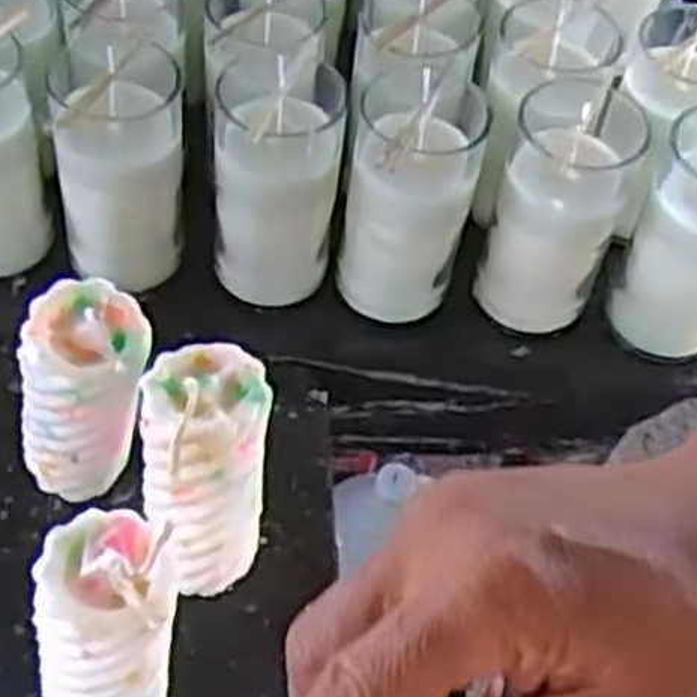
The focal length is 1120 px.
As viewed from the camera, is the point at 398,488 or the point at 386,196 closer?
the point at 386,196

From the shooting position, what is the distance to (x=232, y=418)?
0.448m

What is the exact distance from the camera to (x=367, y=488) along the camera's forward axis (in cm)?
110.9

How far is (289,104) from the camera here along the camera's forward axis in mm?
589

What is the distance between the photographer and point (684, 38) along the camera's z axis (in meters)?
0.620

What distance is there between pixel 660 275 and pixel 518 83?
128 millimetres

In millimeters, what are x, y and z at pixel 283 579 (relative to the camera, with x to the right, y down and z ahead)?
(-33, 116, 556)

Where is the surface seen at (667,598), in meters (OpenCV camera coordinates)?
(0.074, 0.058, 0.259)

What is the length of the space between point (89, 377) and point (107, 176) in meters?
0.151

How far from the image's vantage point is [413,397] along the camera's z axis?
0.669 meters

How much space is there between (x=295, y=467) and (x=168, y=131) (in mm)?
185

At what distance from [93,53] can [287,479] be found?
24.8 cm

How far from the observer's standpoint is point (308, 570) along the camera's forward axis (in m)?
0.560

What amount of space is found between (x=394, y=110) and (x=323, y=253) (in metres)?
0.086

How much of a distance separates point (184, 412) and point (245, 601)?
139 millimetres

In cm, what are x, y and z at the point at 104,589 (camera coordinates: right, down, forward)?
(-8.9, 8.8, 40.2)

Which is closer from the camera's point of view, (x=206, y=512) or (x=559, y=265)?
(x=206, y=512)

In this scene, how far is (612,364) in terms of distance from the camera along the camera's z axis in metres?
0.653

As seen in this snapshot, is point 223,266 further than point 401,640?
Yes

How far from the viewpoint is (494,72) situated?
609 mm

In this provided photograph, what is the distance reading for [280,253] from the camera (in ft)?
2.032

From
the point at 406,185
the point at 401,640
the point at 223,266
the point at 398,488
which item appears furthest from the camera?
the point at 398,488

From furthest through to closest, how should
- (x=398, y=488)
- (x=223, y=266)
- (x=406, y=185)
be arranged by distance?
(x=398, y=488)
(x=223, y=266)
(x=406, y=185)
